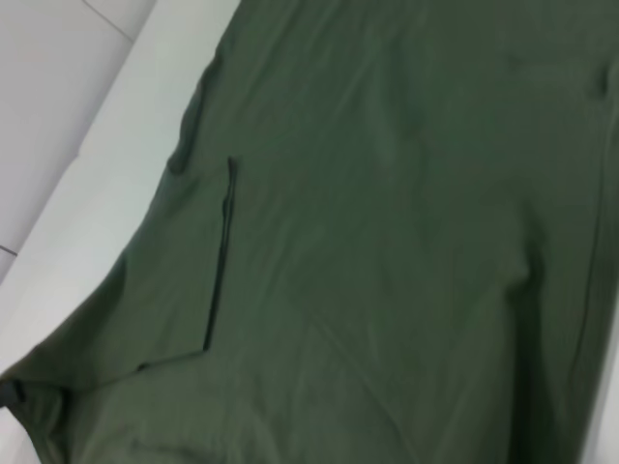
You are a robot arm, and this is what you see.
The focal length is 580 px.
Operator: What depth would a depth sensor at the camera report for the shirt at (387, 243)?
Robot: 33.2 cm
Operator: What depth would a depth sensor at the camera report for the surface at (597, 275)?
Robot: 24.1 cm
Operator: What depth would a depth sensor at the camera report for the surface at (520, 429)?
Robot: 23.5 cm
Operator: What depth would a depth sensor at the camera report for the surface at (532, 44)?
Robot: 33.5 cm
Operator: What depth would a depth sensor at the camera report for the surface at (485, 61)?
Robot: 35.5 cm
